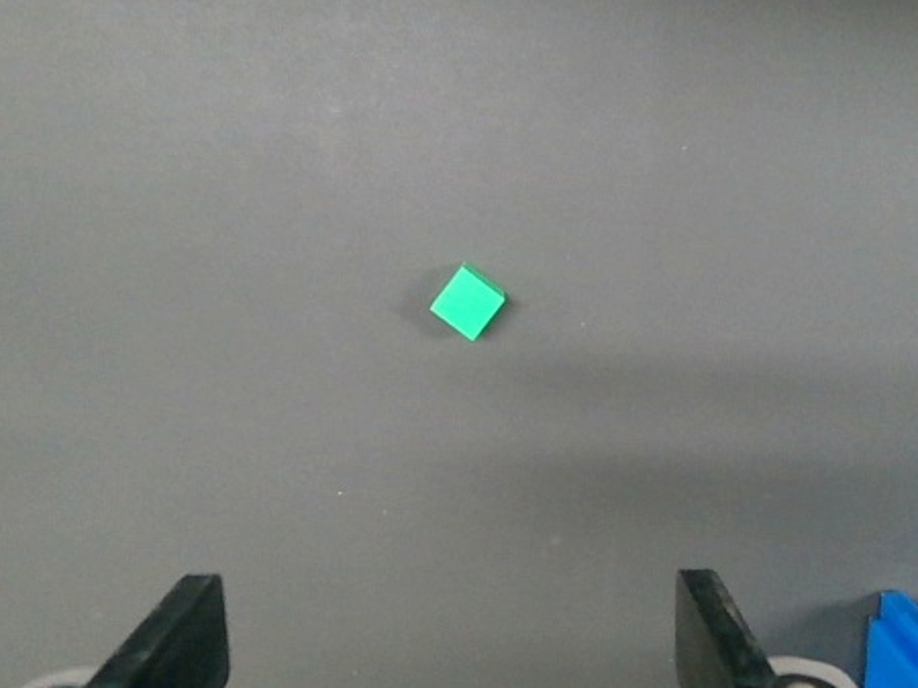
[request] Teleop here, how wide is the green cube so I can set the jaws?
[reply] The green cube is approximately 1.6 in in width.
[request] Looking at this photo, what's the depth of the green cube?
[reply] The green cube lies at roughly 21.0 in from the camera.
